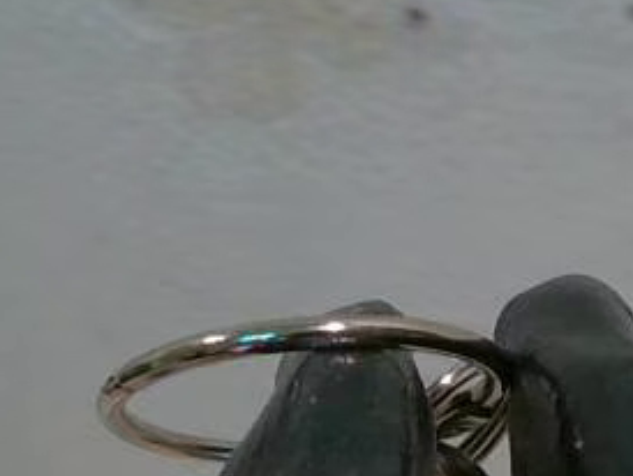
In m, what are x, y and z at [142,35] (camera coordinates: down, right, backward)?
(-0.055, -0.048, -0.263)

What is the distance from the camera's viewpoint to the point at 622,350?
78mm

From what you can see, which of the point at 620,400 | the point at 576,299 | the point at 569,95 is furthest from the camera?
the point at 569,95

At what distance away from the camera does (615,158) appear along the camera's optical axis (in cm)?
21.8

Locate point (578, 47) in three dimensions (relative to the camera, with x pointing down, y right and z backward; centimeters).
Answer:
(-4.3, 6.0, -21.1)

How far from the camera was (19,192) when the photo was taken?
0.308 meters

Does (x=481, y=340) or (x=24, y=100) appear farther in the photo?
(x=24, y=100)

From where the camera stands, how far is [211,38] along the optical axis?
9.99 inches

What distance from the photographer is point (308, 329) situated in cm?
8.6

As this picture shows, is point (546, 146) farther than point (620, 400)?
Yes

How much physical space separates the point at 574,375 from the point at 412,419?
0.045ft

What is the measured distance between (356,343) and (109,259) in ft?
0.750

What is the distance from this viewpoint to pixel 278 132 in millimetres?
257

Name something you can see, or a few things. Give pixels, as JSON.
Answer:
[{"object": "key ring", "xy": [326, 333]}]

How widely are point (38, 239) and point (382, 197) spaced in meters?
0.126

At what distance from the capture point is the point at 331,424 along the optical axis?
72 mm

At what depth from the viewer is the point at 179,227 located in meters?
0.285
